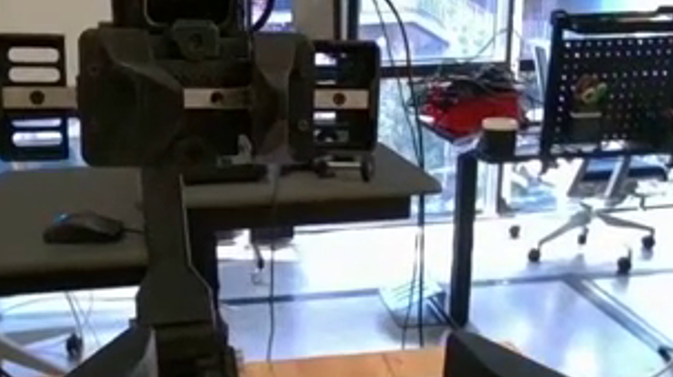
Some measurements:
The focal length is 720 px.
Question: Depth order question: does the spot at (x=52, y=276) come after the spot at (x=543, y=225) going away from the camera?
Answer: no

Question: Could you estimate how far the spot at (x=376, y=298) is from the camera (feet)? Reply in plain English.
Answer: Somewhere near 10.0 ft.

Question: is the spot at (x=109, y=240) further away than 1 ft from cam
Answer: yes

